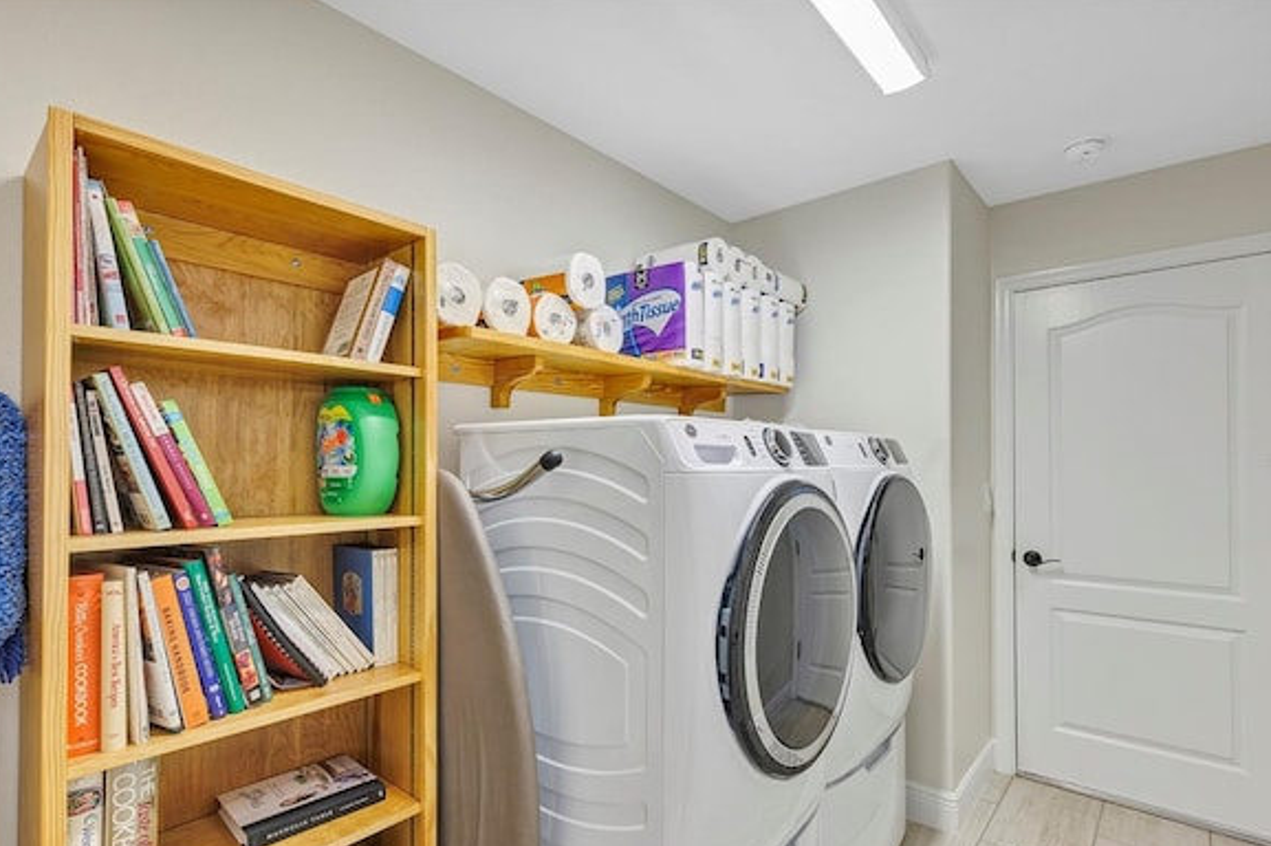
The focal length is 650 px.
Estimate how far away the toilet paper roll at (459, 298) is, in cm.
161.5
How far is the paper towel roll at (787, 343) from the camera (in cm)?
263.6
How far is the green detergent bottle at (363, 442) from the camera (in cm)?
141.8
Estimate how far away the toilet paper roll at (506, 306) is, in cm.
172.7
